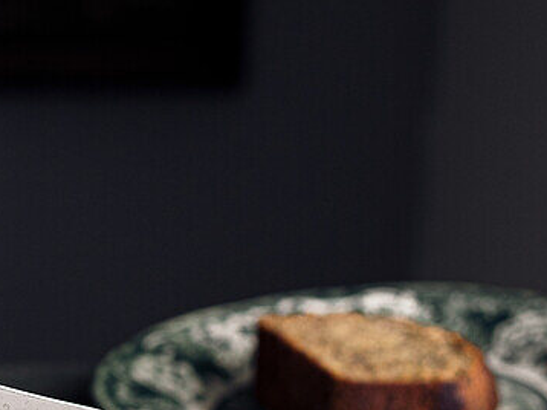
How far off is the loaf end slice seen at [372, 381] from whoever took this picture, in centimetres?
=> 105.5 centimetres
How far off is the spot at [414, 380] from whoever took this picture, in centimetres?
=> 106.5 centimetres
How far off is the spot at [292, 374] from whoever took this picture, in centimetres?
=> 108.9 centimetres
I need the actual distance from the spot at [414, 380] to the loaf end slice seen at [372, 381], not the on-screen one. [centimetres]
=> 2.2 centimetres
